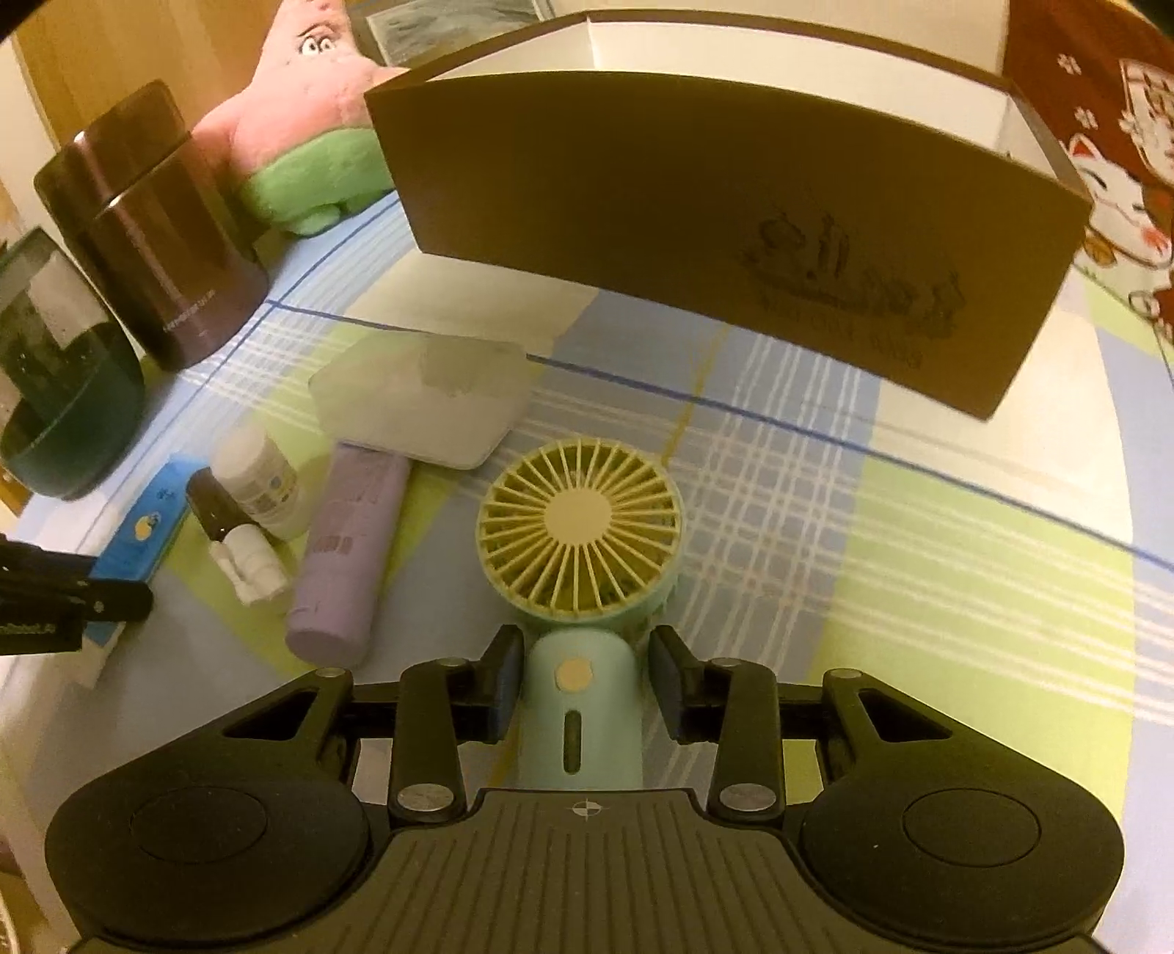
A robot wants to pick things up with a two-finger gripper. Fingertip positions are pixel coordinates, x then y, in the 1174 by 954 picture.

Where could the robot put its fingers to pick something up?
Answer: [[197, 569], [318, 455]]

